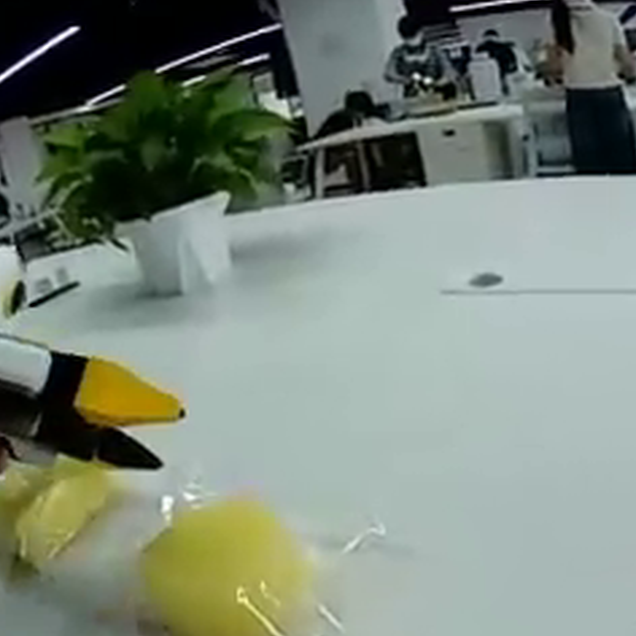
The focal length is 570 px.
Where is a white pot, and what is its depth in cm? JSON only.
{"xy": [179, 243], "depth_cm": 77.9}
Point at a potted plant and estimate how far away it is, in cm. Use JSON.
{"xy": [149, 171], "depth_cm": 70.5}
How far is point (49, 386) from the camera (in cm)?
25.2
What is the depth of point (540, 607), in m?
0.23
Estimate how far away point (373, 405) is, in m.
0.42
